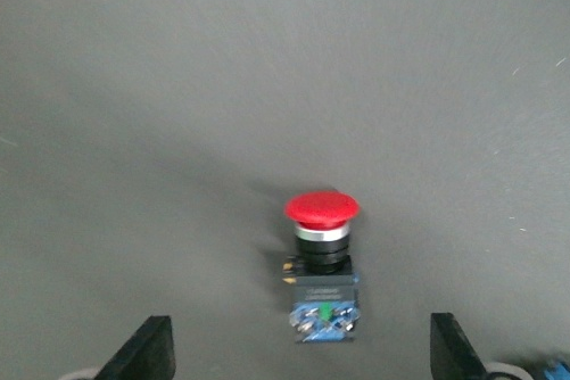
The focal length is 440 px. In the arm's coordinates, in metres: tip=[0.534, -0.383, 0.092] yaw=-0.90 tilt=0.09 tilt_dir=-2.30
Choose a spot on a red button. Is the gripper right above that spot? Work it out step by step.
Red button: at (322, 270)
Spot straight below the gripper: (309, 272)
Offset right in the image ≈ 0.007 m
Offset up in the image ≈ 0.001 m
Image right, in the arm's axes = (cos(yaw), sin(yaw)) = (cos(-0.90), sin(-0.90)) = (0.622, -0.783)
Image up, in the arm's axes = (-sin(yaw), cos(yaw)) = (0.783, 0.622)
Move = offset right · image right + offset up · image up = 0.007 · (0.622, -0.783) + 0.001 · (0.783, 0.622) = (0.005, -0.005) m
Target = tip + move = (0.534, -0.383) + (0.005, -0.005) = (0.539, -0.388) m
Length of the move = √(0.005² + (-0.005)²) = 0.007 m
Lined up (within 0.02 m)? 0.007 < 0.02, so yes
